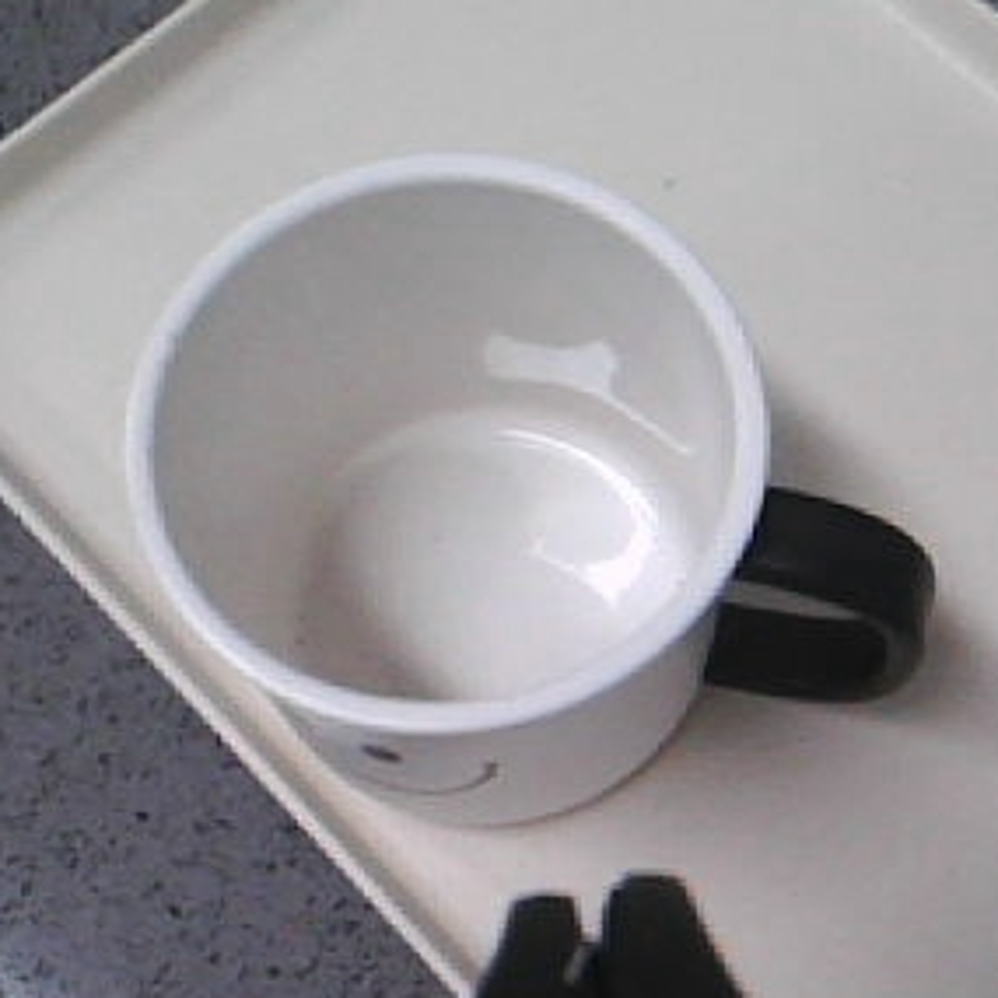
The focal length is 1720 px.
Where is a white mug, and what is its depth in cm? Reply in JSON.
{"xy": [449, 491], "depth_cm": 33.7}
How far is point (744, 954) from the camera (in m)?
0.313
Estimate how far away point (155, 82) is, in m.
0.377
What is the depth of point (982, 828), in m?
0.320
